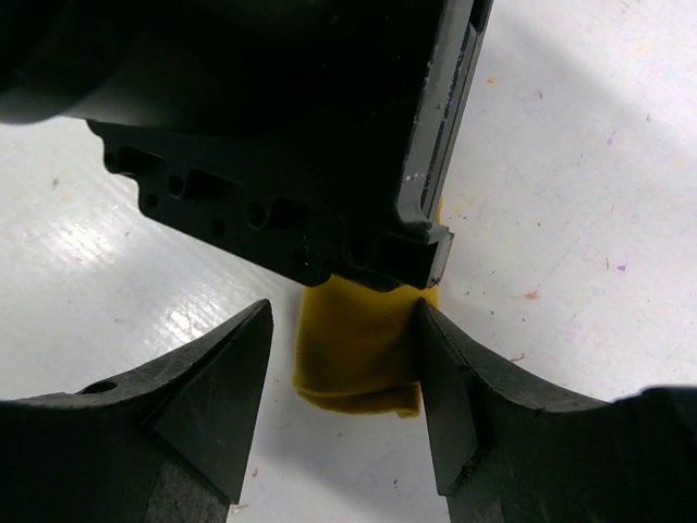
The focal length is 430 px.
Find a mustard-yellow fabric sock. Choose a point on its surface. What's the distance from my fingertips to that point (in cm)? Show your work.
Where the fingertips would meet: pixel (342, 312), depth: about 14.9 cm
Mustard-yellow fabric sock: pixel (354, 340), depth: about 14.2 cm
Forward = object depth - fingertip depth = 14.2 - 14.9 = -0.7 cm
Right of the fingertips: about 0.4 cm
Down from the fingertips: about 0.8 cm
Distance = sqrt(forward^2 + right^2 + down^2) = sqrt((-0.7)^2 + 0.4^2 + 0.8^2) = 1.1 cm
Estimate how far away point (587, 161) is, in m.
0.183
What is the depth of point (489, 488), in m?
0.069
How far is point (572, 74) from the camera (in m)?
0.185
